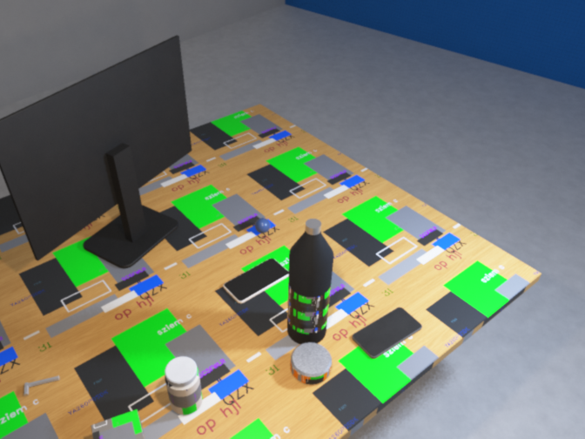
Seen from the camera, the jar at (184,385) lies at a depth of 96 centimeters.
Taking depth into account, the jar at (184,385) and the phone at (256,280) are 38 centimeters apart.
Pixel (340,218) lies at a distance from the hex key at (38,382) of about 86 centimeters.
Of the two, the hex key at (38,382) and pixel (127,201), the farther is pixel (127,201).
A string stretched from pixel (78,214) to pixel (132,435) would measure 53 centimeters.
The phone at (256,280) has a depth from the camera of 129 centimeters.
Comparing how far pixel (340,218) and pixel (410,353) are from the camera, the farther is pixel (340,218).
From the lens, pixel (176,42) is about 131 centimeters away.
